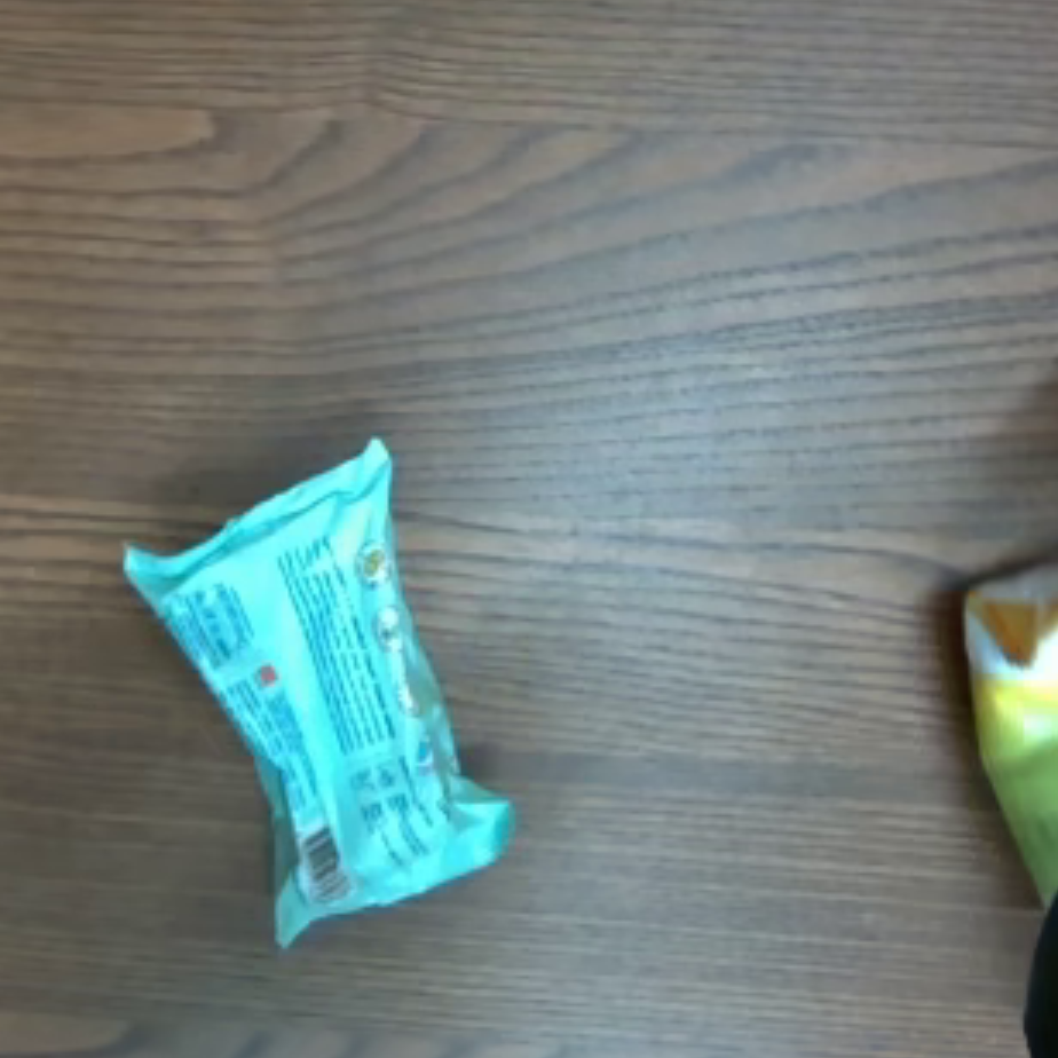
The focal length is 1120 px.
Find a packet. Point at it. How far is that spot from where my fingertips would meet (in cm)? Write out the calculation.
Where the fingertips would meet: at (414, 948), depth ≈ 9.5 cm
Packet: at (276, 602), depth ≈ 31.5 cm
Forward = object depth - fingertip depth = 31.5 - 9.5 = 22.0 cm
Right of the fingertips ≈ -4.1 cm
Down from the fingertips ≈ -2.0 cm
Total distance = √(forward² + right² + down²) = √(22.0² + (-4.1)² + (-2.0)²) = 22.5 cm
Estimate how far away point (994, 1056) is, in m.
0.341
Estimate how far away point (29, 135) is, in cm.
34.6
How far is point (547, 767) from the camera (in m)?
0.344
